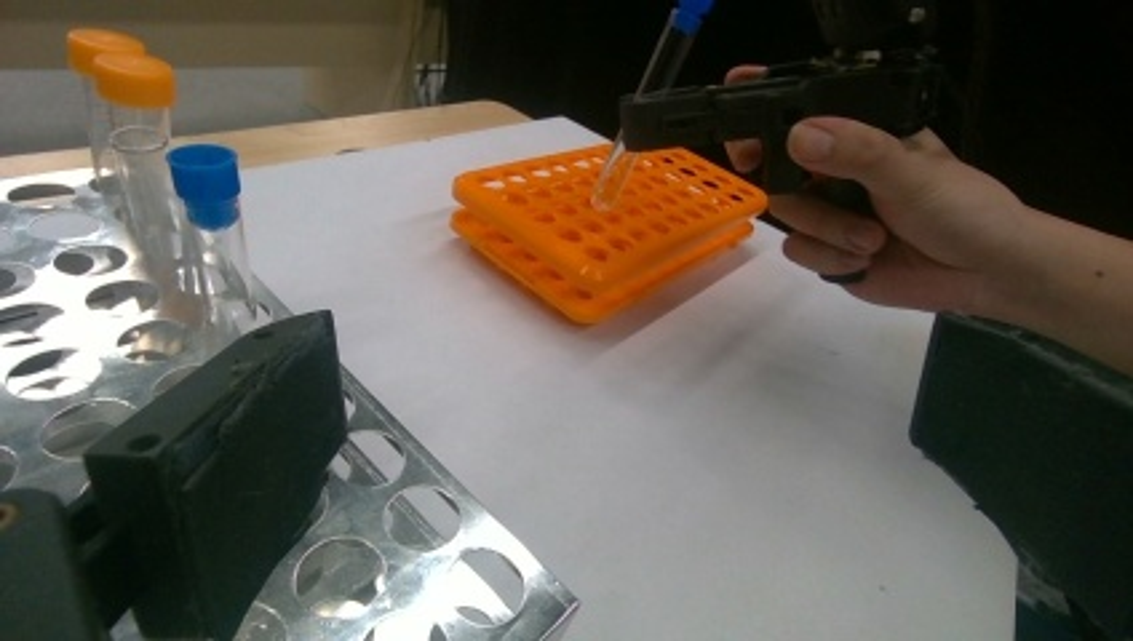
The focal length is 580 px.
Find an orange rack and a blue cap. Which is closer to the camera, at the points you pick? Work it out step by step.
Orange rack: at (591, 257), depth ≈ 32.0 cm
Blue cap: at (201, 164), depth ≈ 15.3 cm
Depths: 15.3 < 32.0
Closer: blue cap
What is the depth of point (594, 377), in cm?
31.8
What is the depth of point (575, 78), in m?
1.365
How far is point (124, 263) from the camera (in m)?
0.189
